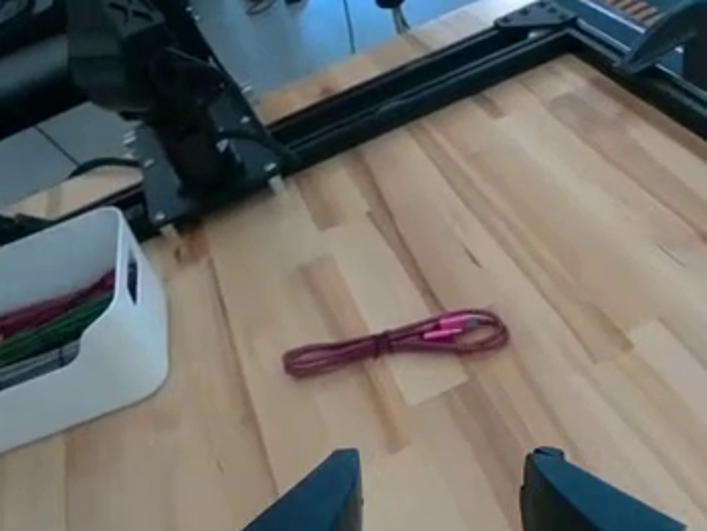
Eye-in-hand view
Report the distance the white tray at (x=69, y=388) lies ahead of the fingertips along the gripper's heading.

In the pointing direction, the distance still to close between the jaws and the white tray at (x=69, y=388) is 31.0 centimetres.

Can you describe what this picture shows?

A reddish cable, folded and tied in the middle, lies on a wooden surface between a white bin on the left and two gripper fingers at the bottom, with black framework and equipment behind.

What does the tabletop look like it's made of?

It seems to be made of light wood strips joined together.

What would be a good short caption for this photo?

Bundled cable on a workbench

